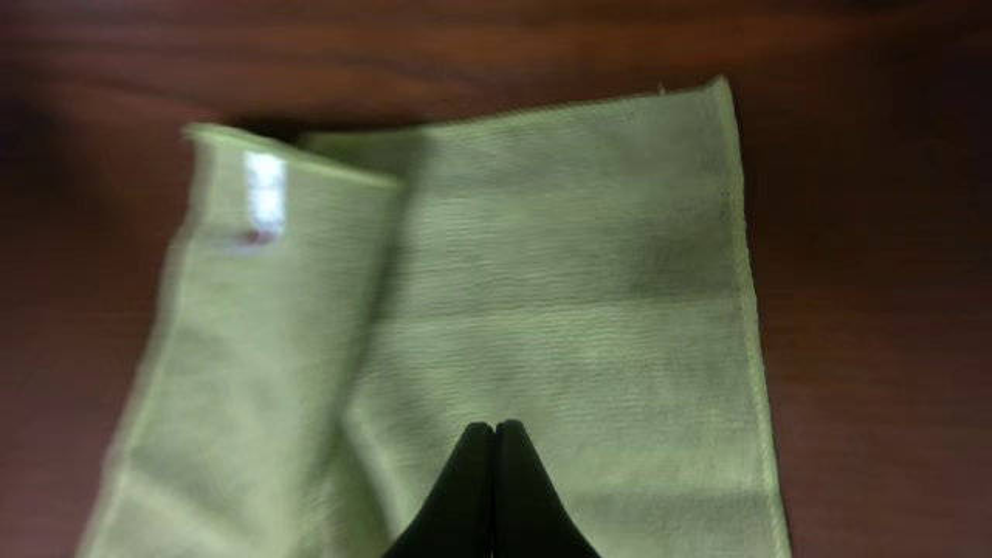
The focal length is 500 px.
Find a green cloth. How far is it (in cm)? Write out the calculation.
Position in the image: (501, 278)
Edges: (160, 319), (755, 319)
Apparent size = 755 - 160 = 595 px
Actual size ≈ 21.7 cm
Distance = focal length · actual size / apparent size = 500 · 21.7 / 595 = 18.2 cm
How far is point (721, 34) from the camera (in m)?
0.153
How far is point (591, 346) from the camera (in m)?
0.162
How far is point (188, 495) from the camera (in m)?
0.197
